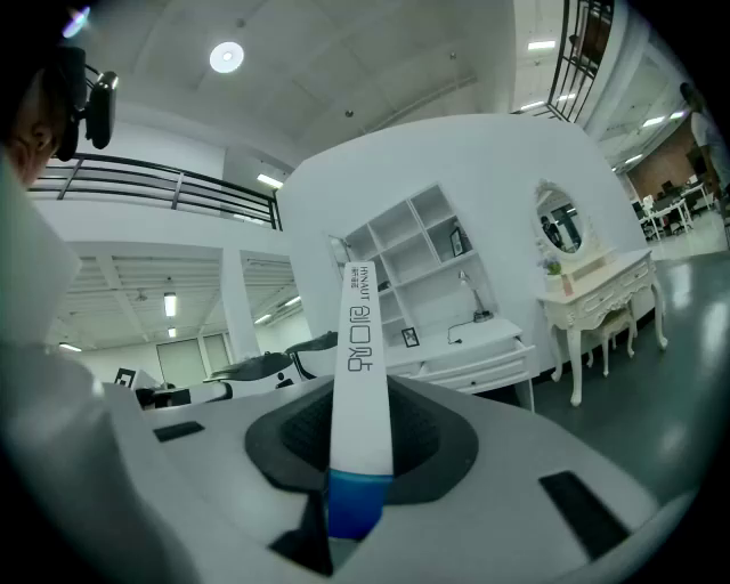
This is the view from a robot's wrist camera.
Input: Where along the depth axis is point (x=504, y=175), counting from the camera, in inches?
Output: Roughly 41.7 inches.
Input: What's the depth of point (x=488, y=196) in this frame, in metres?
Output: 1.157 metres from the camera.
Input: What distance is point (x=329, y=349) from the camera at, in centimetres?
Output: Roughly 146.9 centimetres.
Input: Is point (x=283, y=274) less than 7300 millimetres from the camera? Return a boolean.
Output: true
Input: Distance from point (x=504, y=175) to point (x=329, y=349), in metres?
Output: Approximately 2.184 metres.
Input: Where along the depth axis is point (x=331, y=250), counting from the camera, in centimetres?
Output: The camera is 138.1 centimetres from point (x=331, y=250).
